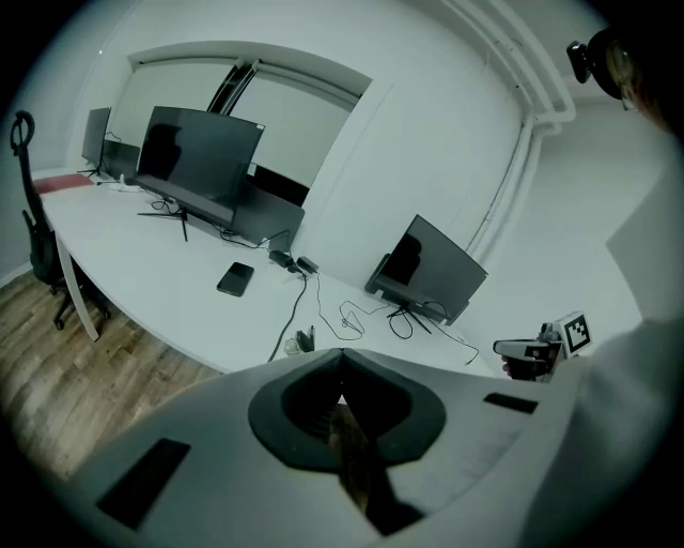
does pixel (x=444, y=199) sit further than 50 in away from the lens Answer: No
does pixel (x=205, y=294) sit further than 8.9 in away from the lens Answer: Yes
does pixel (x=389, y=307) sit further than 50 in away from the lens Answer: No
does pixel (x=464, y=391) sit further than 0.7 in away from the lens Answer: Yes
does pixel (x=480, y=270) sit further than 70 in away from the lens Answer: No
